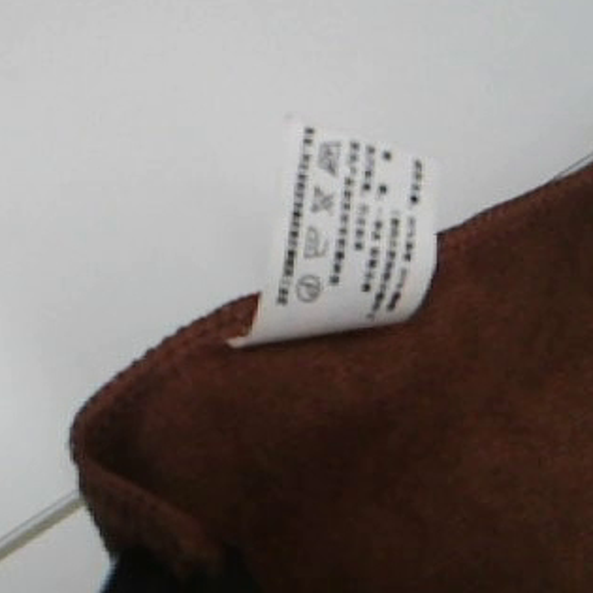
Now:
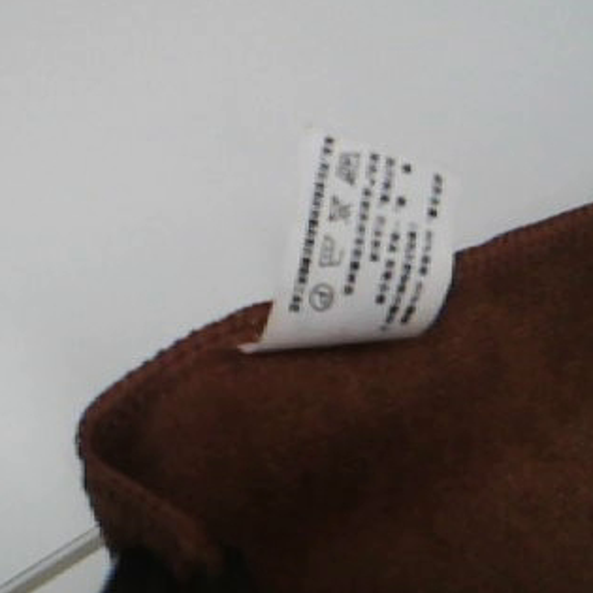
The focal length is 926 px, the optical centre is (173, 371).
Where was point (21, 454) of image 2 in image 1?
[14, 418]
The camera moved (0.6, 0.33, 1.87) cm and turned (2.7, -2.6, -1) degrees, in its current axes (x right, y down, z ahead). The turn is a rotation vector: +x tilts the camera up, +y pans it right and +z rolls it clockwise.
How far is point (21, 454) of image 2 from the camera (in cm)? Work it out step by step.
Same point in image 1: (14, 418)
Lens distortion: small
Corrected for the turn = (14, 418) rotated by (-2.7, 2.6, 1) degrees = (55, 459)
Disparity in x = 55 - 21 = 34 px
Pixels from centre = 55 - 173 = -118 px
Depth = (focal length * move right - pixels from centre * move ahead) / disparity = (926 * 0.6 - (-118) * 1.87) / 34 = (555.6 - (-220.66)) / 34 = 776.26 / 34 = 22.8 cm
